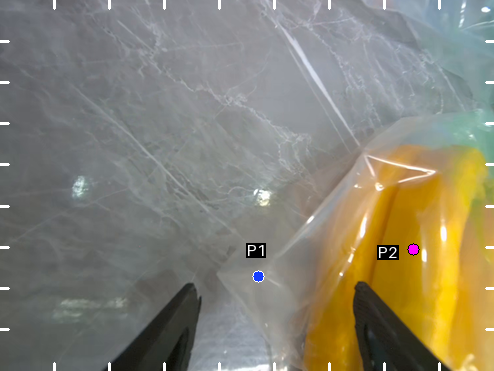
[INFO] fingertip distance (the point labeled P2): 7.1 cm
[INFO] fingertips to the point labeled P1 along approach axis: 2.8 cm
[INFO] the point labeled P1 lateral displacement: left 1.1 cm
